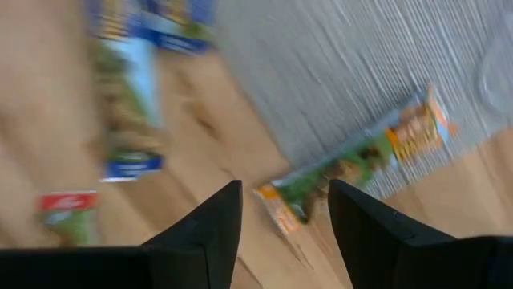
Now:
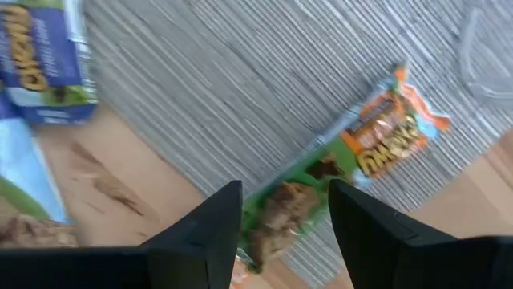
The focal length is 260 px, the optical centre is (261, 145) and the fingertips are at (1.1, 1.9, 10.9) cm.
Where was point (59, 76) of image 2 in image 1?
[193, 14]
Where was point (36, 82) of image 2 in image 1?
[173, 13]
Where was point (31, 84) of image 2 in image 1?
[169, 15]
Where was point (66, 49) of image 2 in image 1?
out of view
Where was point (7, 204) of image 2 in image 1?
[126, 103]
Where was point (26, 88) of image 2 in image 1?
[164, 17]
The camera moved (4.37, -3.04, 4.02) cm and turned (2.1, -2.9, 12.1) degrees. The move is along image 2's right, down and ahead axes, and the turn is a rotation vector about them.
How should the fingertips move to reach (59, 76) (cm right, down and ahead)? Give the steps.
In image 1: (193, 14)
Lens distortion: small
Corrected for the turn = (193, 14) rotated by (-2.1, 2.9, -12.1) degrees = (184, 43)
Shift in x = 184 - 59 = 125 px
Pixels from centre = 184 - 261 = -77 px
Depth = (focal length * move right - pixels from centre * move ahead) / shift = (260 * 4.37 - (-77) * 4.02) / 125 = (1136.2 - (-309.54)) / 125 = 1445.74 / 125 = 11.6 cm
Right of the camera = (x - centre x) * depth / focal length = (59 - 261) * 11.6 / 260 = -9.0 cm
Down from the camera = (y - centre y) * depth / focal length = (76 - 145) * 11.6 / 260 = -3.1 cm
From the fingertips = (right, down, depth) - fingertips = (-9.0, -3.1, 11.6) - (1.1, 1.9, 10.9) = (-10.1, -5.0, 0.7) cm
Would the fingertips close on that exact spot? no
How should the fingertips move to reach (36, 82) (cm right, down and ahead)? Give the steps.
In image 1: (173, 13)
Lens distortion: small
Corrected for the turn = (173, 13) rotated by (-2.1, 2.9, -12.1) degrees = (165, 46)
Shift in x = 165 - 36 = 129 px
Pixels from centre = 165 - 261 = -96 px
Depth = (focal length * move right - pixels from centre * move ahead) / shift = (260 * 4.37 - (-96) * 4.02) / 129 = (1136.2 - (-385.92)) / 129 = 1522.12 / 129 = 11.8 cm
Right of the camera = (x - centre x) * depth / focal length = (36 - 261) * 11.8 / 260 = -10.2 cm
Down from the camera = (y - centre y) * depth / focal length = (82 - 145) * 11.8 / 260 = -2.9 cm
From the fingertips = (right, down, depth) - fingertips = (-10.2, -2.9, 11.8) - (1.1, 1.9, 10.9) = (-11.3, -4.8, 0.9) cm
Would the fingertips close on that exact spot? no
